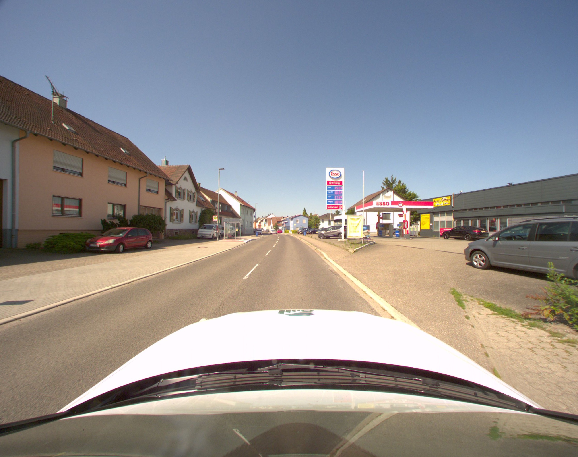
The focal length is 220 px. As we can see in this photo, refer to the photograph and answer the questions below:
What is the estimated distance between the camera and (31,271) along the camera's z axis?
732 centimetres

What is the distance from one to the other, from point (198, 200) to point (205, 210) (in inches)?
66.9

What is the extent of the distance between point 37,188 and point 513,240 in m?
22.8

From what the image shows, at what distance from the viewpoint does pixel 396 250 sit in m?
13.3

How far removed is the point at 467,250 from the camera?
7892 millimetres

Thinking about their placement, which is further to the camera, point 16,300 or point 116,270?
point 116,270

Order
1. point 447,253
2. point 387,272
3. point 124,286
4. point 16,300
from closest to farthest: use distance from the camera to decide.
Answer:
1. point 16,300
2. point 124,286
3. point 387,272
4. point 447,253

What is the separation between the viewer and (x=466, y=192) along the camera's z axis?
94.1ft

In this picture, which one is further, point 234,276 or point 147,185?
point 147,185

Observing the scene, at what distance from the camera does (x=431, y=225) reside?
1354 inches

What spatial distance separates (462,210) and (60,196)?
41444 mm

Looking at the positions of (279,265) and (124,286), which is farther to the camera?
(279,265)

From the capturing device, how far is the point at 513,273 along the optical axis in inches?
256

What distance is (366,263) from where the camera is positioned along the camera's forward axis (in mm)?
8902

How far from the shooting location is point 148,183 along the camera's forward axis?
71.7 feet

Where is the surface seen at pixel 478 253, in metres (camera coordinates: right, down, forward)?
(6.35, 0.88, 7.41)

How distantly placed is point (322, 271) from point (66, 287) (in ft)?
23.6

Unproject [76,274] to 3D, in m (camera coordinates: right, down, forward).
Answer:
(-7.13, 1.52, 7.11)

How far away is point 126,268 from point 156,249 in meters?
7.19

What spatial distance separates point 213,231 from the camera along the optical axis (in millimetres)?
28000

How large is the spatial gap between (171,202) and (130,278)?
21.3 metres

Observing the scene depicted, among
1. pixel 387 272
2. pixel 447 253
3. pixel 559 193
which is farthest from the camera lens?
pixel 559 193

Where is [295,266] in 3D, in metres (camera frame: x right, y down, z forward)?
(0.11, 1.54, 8.51)
